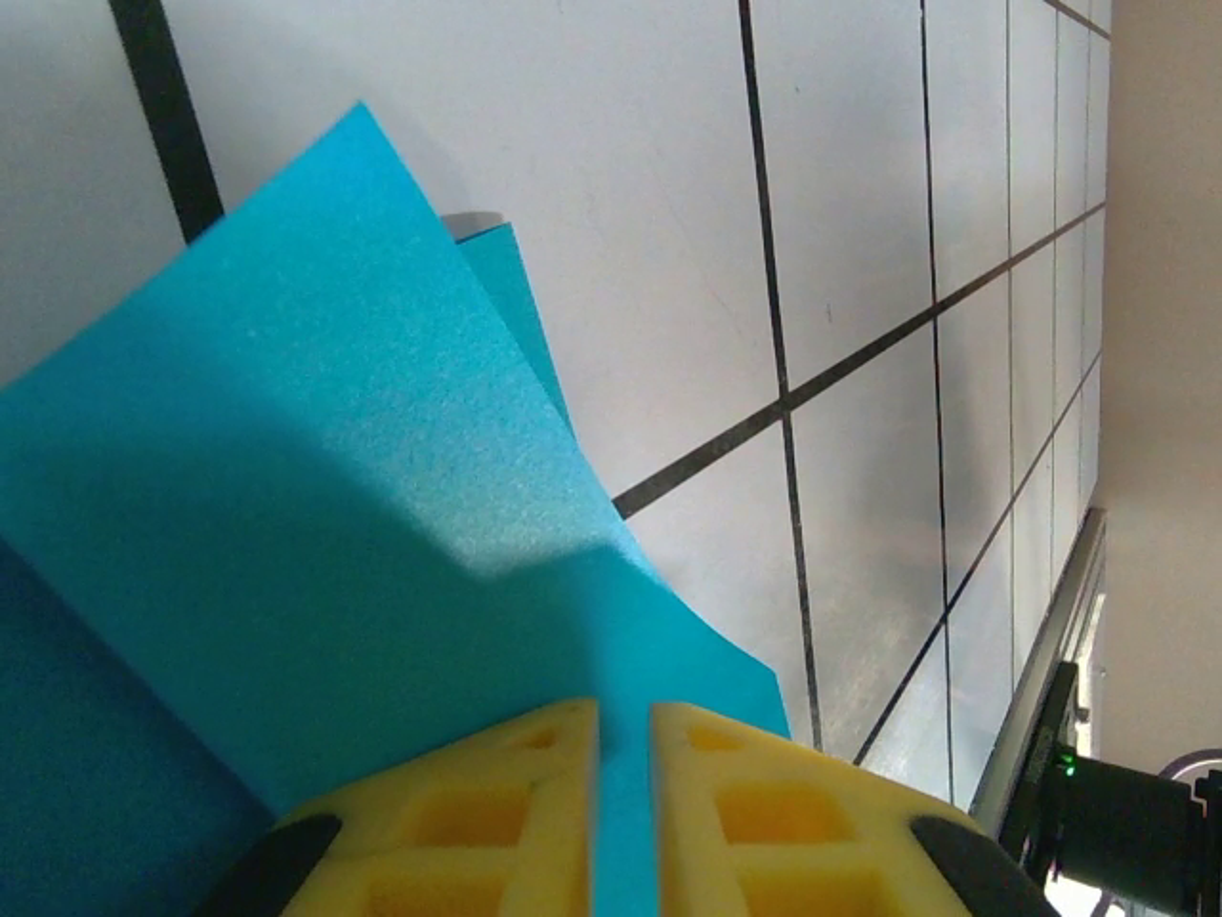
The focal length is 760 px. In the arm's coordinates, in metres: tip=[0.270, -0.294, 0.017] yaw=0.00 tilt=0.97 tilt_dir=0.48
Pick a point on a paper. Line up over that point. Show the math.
Paper: at (344, 478)
Spot straight below the gripper: (611, 735)
Error right in the image ≈ -0.033 m
Error up in the image ≈ 0.035 m
Image right, in the arm's axes = (cos(yaw), sin(yaw)) = (cos(0.00), sin(0.00)) = (1.000, 0.000)
Image up, in the arm's axes = (-sin(yaw), cos(yaw)) = (0.000, 1.000)
Move = error right * image right + error up * image up = -0.033 * (1.000, 0.000) + 0.035 * (0.000, 1.000) = (-0.033, 0.035) m
Goal = tip + move = (0.270, -0.294) + (-0.033, 0.035) = (0.237, -0.259) m
Distance to move = sqrt((-0.033)^2 + 0.035^2) = 0.048 m
Lined up before the move (within 0.02 m)? 0.048 >= 0.02, so no
